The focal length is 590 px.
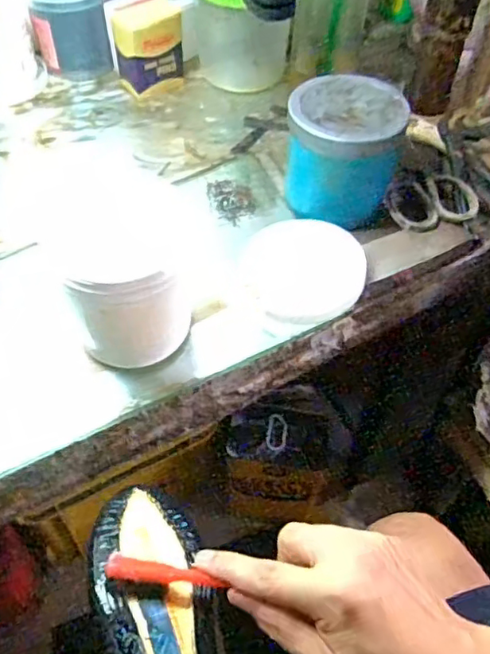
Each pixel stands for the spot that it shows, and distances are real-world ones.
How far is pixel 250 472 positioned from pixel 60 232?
0.52 m

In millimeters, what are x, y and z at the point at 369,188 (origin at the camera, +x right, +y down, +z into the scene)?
(137, -153, 652)

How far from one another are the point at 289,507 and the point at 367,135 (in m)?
0.63

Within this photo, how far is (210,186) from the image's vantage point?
69.5cm

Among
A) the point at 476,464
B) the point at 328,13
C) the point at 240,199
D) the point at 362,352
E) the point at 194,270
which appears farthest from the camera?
the point at 362,352

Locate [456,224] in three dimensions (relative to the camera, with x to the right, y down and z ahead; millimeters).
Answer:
(230, -112, 648)

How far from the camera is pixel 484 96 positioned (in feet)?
2.49

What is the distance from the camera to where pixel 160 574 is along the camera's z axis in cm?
38.0

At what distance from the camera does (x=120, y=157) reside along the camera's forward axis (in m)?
0.74

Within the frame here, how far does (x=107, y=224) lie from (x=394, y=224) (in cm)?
32.0

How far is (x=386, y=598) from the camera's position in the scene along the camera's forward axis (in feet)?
1.14

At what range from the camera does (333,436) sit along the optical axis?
3.140ft

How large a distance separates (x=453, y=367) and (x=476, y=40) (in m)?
0.44

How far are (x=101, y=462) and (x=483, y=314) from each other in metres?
0.59

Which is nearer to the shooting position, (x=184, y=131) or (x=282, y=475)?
(x=184, y=131)

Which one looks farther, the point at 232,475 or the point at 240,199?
the point at 232,475

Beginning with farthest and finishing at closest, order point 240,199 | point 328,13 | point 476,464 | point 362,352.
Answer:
point 362,352, point 476,464, point 328,13, point 240,199

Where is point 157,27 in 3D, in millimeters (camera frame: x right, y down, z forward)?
(-118, -401, 774)

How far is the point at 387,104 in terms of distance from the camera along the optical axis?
0.61m

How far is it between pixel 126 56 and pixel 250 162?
236mm

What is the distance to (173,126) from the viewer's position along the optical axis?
31.47 inches

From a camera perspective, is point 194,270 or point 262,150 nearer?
point 194,270

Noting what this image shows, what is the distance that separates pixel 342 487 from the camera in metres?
0.97
